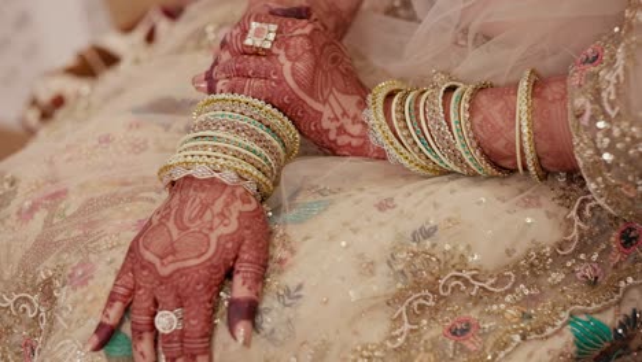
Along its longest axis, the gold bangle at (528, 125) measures 66 millimeters.
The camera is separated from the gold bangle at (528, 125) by 767 millimeters.
